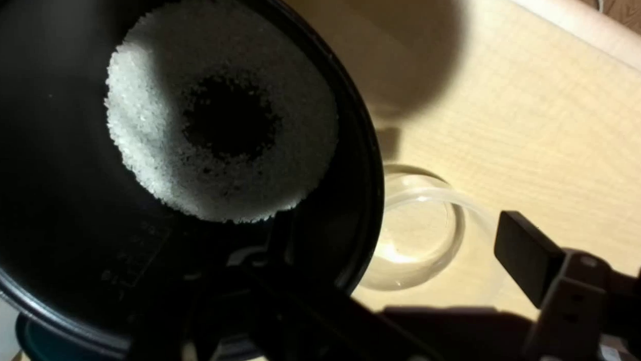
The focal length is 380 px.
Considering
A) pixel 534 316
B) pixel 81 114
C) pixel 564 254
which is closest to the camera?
pixel 564 254

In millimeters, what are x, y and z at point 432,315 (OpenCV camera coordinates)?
(28, 34, 95)

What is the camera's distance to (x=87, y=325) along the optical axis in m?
0.235

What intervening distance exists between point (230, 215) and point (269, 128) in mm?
96

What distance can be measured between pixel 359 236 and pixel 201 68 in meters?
0.193

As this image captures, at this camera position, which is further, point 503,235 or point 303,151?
point 303,151

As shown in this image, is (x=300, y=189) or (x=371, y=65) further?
(x=300, y=189)

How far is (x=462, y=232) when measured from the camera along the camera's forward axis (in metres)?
0.380

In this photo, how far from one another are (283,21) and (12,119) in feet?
0.578

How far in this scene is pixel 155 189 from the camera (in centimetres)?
34.9

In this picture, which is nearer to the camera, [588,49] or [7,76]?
[7,76]

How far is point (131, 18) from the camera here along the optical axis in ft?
0.937

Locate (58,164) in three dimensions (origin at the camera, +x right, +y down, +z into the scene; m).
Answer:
(-0.184, -0.011, 0.266)

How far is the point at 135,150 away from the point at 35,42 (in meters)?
0.127

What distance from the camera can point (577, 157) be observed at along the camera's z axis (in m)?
0.345

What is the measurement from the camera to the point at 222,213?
36.3 cm

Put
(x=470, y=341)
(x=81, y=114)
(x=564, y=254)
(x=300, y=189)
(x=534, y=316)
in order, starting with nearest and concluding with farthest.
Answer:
1. (x=470, y=341)
2. (x=564, y=254)
3. (x=81, y=114)
4. (x=300, y=189)
5. (x=534, y=316)

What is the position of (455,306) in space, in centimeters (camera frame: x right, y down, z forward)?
(15.3, 14.3, 42.6)

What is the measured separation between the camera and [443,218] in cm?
37.3

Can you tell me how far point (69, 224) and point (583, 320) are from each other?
0.298 metres

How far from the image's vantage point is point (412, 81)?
12.47 inches

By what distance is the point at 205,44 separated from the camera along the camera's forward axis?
0.299 m

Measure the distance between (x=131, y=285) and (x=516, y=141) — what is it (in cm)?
34.1
